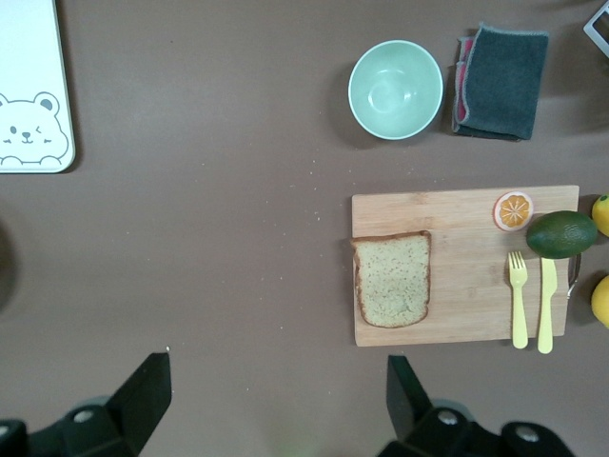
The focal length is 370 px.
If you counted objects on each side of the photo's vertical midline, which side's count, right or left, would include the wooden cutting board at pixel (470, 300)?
right
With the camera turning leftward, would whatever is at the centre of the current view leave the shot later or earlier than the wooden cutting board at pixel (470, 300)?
later
